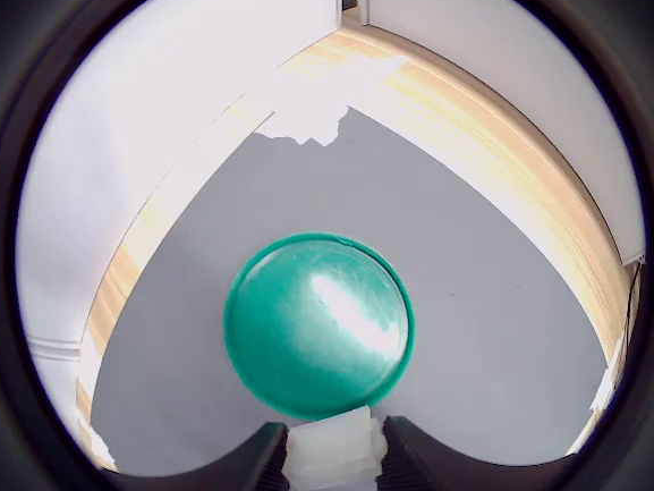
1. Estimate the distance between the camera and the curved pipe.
Not in the image.
